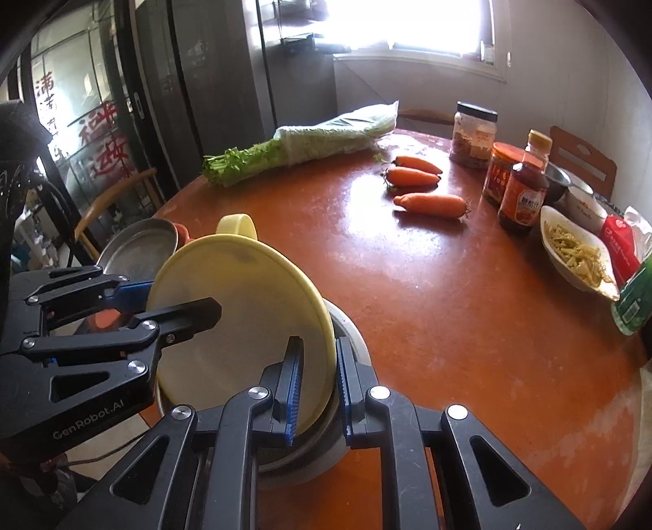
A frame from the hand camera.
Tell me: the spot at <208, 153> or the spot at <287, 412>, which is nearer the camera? Looks like the spot at <287, 412>.
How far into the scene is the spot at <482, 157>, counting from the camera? It's 40.8 cm away.
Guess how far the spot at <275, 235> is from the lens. 31.1 cm or so.
